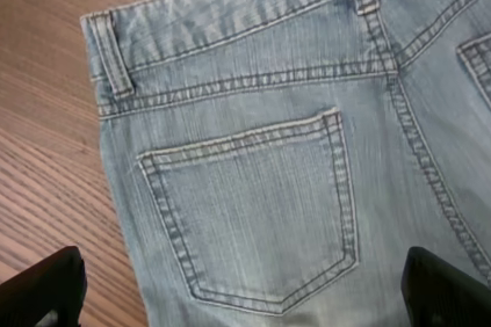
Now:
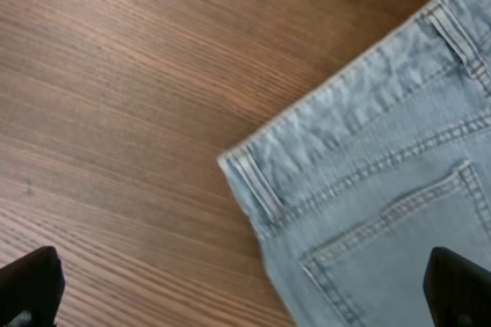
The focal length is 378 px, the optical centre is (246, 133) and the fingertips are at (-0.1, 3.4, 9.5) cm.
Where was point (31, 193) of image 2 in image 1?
[85, 152]
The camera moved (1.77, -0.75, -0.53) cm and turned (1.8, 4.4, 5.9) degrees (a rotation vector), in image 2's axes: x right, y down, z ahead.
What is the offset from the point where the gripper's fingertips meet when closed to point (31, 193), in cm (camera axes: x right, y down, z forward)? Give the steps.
Same point in image 1: (85, 152)
Lens distortion: small
Without the rotation = (85, 152) rotated by (-1.8, -4.4, -5.9) degrees = (53, 183)
Disparity in x = 53 - 31 = 22 px
Pixels from centre = 53 - 246 = -193 px
Depth = (focal length × move right - pixels from centre × move ahead) / disparity = (378 × 1.77 - (-193) × (-0.53)) / 22 = (669.06 - 102.29) / 22 = 566.77 / 22 = 25.8 cm
Right of the camera = (x - centre x) × depth / focal length = (31 - 246) × 25.8 / 378 = -14.7 cm
Down from the camera = (y - centre y) × depth / focal length = (193 - 133) × 25.8 / 378 = 4.1 cm
Offset = (right, down, depth) - fingertips = (-14.7, 4.1, 25.8) - (-0.1, 3.4, 9.5) = (-14.6, 0.7, 16.3) cm
Between the fingers? no
